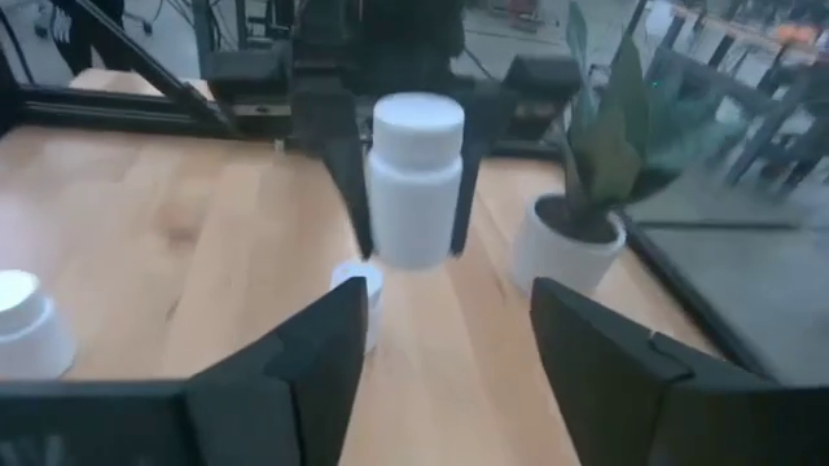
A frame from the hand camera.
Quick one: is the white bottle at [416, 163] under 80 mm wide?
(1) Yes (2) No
(1) Yes
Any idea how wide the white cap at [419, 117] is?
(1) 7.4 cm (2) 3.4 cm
(2) 3.4 cm
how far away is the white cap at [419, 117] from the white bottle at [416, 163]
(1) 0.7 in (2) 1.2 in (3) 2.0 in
(1) 0.7 in
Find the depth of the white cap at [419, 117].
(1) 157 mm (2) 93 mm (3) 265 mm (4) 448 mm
(1) 157 mm
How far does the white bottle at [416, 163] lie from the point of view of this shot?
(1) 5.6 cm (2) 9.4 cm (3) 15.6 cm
(3) 15.6 cm
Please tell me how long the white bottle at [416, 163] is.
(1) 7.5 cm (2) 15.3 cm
(1) 7.5 cm
